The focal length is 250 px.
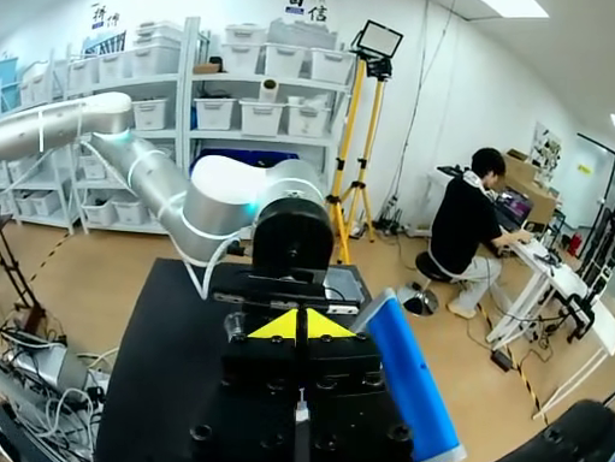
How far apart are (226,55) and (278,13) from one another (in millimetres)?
732

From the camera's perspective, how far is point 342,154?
1.72m

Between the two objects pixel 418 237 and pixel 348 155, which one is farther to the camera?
pixel 418 237

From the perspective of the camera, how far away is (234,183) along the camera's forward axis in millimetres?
336

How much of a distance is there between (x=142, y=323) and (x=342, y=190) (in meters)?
2.20

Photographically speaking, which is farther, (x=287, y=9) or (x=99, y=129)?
(x=287, y=9)

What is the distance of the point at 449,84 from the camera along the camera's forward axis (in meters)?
2.07

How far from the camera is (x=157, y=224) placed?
1935mm

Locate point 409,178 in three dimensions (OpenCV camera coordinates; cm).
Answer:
(112.8, -56.7, 259.7)

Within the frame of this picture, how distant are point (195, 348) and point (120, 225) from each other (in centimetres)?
196.9

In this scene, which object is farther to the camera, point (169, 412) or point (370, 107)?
point (370, 107)

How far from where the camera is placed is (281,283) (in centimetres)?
21.8

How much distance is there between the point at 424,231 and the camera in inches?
107.25

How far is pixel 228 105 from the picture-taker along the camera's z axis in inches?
59.94

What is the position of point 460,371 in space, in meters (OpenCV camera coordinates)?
(1.002, 0.933, 1.258)

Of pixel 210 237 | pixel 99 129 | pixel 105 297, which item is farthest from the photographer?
pixel 105 297

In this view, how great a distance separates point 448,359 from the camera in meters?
1.35

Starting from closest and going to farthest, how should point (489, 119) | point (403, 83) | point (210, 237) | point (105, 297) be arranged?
1. point (210, 237)
2. point (105, 297)
3. point (403, 83)
4. point (489, 119)

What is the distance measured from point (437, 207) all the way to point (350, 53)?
2.11 m

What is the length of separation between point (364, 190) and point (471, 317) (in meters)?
1.40

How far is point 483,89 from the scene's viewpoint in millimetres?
2104

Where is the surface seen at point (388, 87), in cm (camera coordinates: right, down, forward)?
(77.2, -135.1, 204.0)

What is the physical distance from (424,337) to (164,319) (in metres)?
1.60
